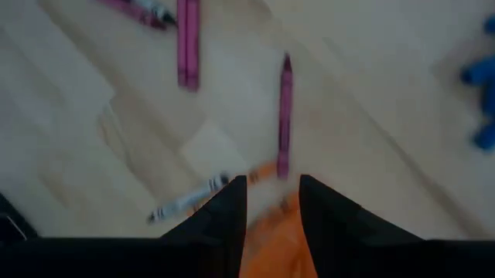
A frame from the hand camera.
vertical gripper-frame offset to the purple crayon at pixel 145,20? 76 mm up
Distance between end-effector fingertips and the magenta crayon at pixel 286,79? 103 mm
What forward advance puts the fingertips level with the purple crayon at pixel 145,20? 129 mm
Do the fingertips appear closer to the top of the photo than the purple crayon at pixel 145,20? no
